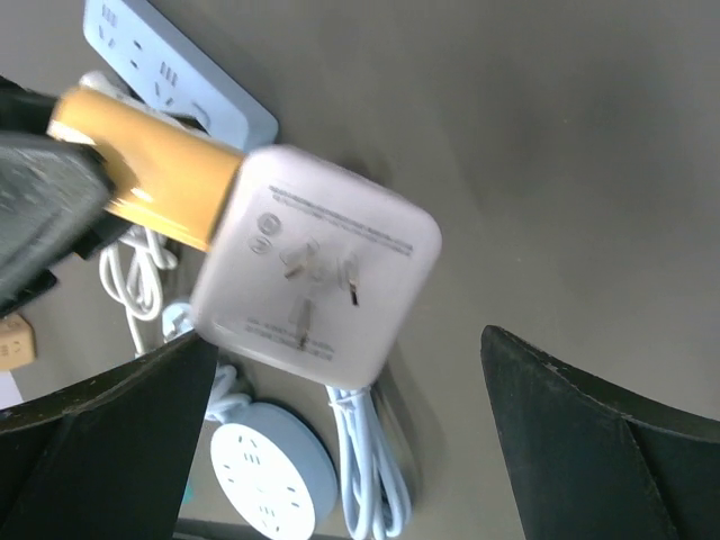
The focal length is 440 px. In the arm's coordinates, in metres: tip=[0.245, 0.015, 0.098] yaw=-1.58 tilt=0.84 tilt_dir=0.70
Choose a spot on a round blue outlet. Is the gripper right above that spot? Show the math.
Round blue outlet: at (270, 473)
Spot straight below the gripper: (457, 276)
Error right in the picture ≈ -0.115 m
Error up in the picture ≈ -0.156 m
Picture right, in the arm's axes = (cos(yaw), sin(yaw)) = (cos(-1.58), sin(-1.58)) = (-0.009, -1.000)
Picture up, in the arm's axes = (-sin(yaw), cos(yaw)) = (1.000, -0.009)
Move = error right * picture right + error up * picture up = -0.115 * (-0.009, -1.000) + (-0.156) * (1.000, -0.009) = (-0.155, 0.116) m
Target = tip + move = (0.245, 0.015) + (-0.155, 0.116) = (0.090, 0.131) m
Distance to move = sqrt((-0.155)^2 + 0.116^2) = 0.194 m
Lined up (within 0.02 m)? 0.194 >= 0.02, so no
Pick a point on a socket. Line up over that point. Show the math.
Socket: at (315, 264)
Spot straight below the gripper: (457, 276)
Error right in the picture ≈ 0.013 m (measured in the arm's xy plane; from this camera angle, the point appears left of the landing spot)
Error up in the picture ≈ 0.031 m
Picture right, in the arm's axes = (cos(yaw), sin(yaw)) = (cos(-1.58), sin(-1.58)) = (-0.009, -1.000)
Picture up, in the arm's axes = (-sin(yaw), cos(yaw)) = (1.000, -0.009)
Move = error right * picture right + error up * picture up = 0.013 * (-0.009, -1.000) + 0.031 * (1.000, -0.009) = (0.031, -0.013) m
Target = tip + move = (0.245, 0.015) + (0.031, -0.013) = (0.276, 0.002) m
Distance to move = sqrt(0.031^2 + (-0.013)^2) = 0.034 m
Lined up before moving (within 0.02 m)? 0.034 >= 0.02, so no
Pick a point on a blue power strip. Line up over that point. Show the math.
Blue power strip: at (180, 68)
Spot straight below the gripper: (457, 276)
Error right in the picture ≈ -0.167 m
Error up in the picture ≈ 0.105 m
Picture right, in the arm's axes = (cos(yaw), sin(yaw)) = (cos(-1.58), sin(-1.58)) = (-0.009, -1.000)
Picture up, in the arm's axes = (-sin(yaw), cos(yaw)) = (1.000, -0.009)
Move = error right * picture right + error up * picture up = -0.167 * (-0.009, -1.000) + 0.105 * (1.000, -0.009) = (0.107, 0.166) m
Target = tip + move = (0.245, 0.015) + (0.107, 0.166) = (0.352, 0.181) m
Distance to move = sqrt(0.107^2 + 0.166^2) = 0.197 m
Lined up before moving (within 0.02 m)? 0.197 >= 0.02, so no
